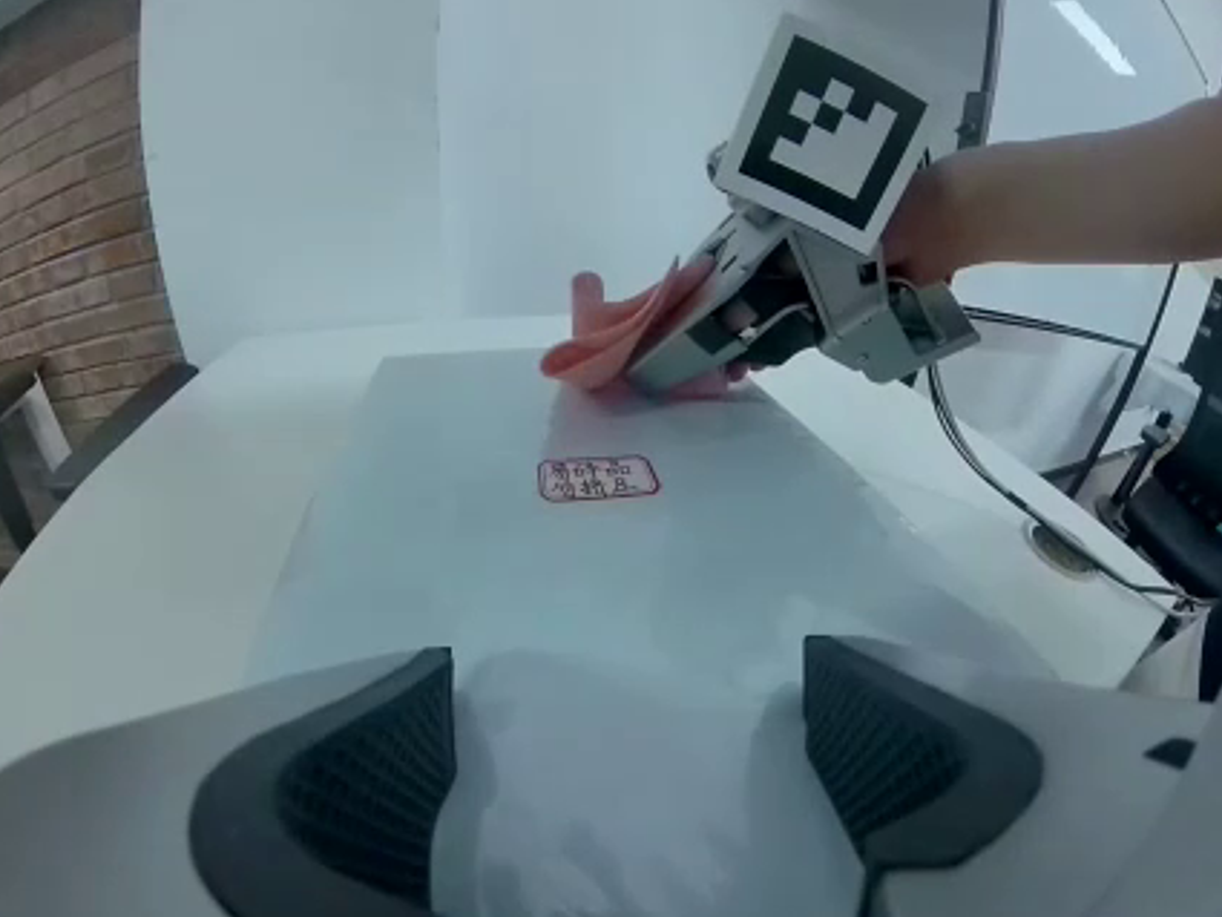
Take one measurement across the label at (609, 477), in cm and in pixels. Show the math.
True size ≈ 3.8 cm
Endpoints: (538, 481), (653, 476)
Size in pixels = √((653 - 538)² + (481 - 476)²) = 115 px
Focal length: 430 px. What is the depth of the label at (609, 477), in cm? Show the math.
Distance from the camera = focal length · true size / size in pixels = 430 · 3.8 / 115 = 14.2 cm
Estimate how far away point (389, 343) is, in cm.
45.4
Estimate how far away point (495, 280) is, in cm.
53.7
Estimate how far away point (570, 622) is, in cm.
10.6
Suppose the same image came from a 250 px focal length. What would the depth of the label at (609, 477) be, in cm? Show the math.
Distance from the camera = focal length · true size / size in pixels = 250 · 3.8 / 115 = 8.3 cm
